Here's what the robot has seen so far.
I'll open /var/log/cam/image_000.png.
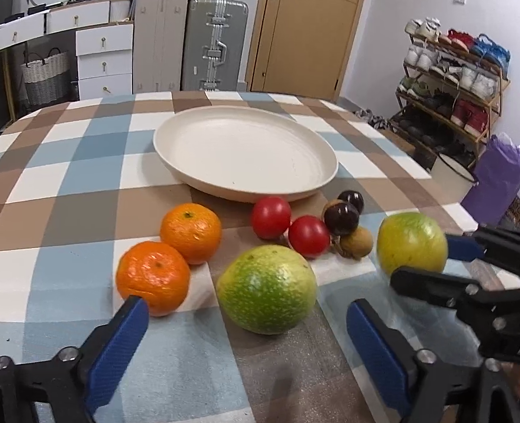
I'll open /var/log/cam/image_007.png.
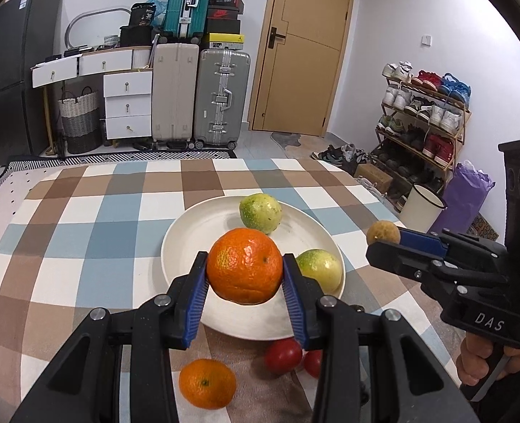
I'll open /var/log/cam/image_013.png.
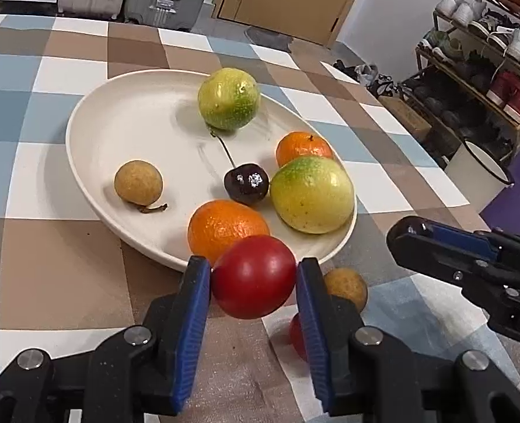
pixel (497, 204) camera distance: 51.7 inches.
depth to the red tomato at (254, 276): 4.9 inches.
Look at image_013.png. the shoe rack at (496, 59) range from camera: 54.1 inches.
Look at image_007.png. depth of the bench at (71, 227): 9.6 inches.
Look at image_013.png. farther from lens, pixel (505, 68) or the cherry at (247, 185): Pixel (505, 68).
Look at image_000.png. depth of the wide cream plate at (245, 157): 12.9 inches.
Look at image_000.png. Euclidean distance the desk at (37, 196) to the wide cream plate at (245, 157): 10.0 inches.
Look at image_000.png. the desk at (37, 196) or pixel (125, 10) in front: The desk at (37, 196).
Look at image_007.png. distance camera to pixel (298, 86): 82.4 inches.
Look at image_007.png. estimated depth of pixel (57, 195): 11.2 inches.
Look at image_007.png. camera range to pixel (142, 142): 61.0 inches.
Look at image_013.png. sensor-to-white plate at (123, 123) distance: 10.5 inches.
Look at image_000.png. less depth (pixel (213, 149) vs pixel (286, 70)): Pixel (213, 149).
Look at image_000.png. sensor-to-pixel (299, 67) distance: 88.8 inches.
